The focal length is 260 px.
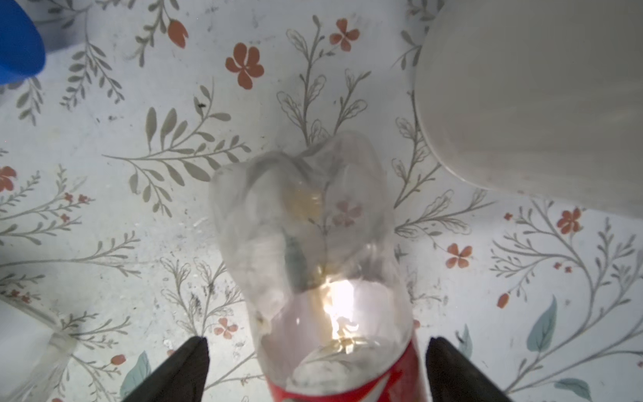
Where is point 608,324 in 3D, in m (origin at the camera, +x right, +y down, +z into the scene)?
(0.158, 0.064, 0.144)

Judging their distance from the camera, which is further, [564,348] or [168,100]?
[564,348]

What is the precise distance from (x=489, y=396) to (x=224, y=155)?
0.124 meters

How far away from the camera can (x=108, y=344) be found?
138 millimetres

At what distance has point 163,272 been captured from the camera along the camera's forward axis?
0.132 m

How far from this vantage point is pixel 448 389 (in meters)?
0.081

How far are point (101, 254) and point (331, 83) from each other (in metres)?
0.138

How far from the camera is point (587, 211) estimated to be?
13.2 centimetres

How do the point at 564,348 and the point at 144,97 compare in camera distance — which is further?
the point at 564,348

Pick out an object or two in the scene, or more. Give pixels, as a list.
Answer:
- red-labelled clear bottle (309,234)

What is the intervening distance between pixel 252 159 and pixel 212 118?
0.082 ft

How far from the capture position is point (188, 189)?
125 millimetres

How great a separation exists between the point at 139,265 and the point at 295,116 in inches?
4.16

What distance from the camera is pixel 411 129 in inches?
4.85

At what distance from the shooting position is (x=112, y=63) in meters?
0.114

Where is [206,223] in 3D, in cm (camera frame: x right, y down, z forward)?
(-5.7, 1.1, 12.8)

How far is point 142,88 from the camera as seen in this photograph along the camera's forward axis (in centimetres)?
11.6
